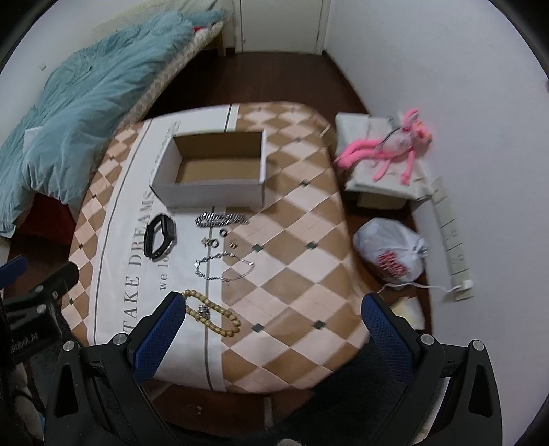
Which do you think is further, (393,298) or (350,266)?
(393,298)

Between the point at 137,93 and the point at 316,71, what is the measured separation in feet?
5.226

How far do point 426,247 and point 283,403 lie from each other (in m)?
0.749

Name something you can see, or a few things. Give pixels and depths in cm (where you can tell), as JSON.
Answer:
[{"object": "thin silver chain", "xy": [223, 265]}, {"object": "open cardboard box", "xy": [212, 171], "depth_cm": 38.4}, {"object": "white plastic bag", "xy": [390, 253], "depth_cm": 62.3}, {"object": "checked cloth", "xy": [292, 267], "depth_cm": 31.3}, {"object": "wooden bead bracelet", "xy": [210, 314]}, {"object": "pink plush toy", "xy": [387, 147], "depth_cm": 71.2}]

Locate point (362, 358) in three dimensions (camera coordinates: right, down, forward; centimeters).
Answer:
(13.9, 19.3, 26.5)

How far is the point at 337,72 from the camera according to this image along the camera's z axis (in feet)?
4.697

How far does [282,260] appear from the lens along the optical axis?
1.047ft

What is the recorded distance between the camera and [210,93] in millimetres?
1249

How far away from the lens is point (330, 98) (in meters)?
1.254

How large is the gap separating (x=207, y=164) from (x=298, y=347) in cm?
36.1

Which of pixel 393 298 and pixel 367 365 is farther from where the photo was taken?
pixel 393 298

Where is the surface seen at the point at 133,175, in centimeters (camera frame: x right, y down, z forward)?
(-30.7, -12.7, 38.4)

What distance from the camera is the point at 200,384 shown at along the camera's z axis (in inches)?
9.81

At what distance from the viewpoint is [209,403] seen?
0.544 m

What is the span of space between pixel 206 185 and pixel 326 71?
6.316ft

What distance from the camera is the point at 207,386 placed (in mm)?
250

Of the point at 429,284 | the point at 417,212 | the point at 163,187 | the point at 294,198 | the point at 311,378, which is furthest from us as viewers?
the point at 417,212

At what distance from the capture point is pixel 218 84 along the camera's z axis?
51.35 inches
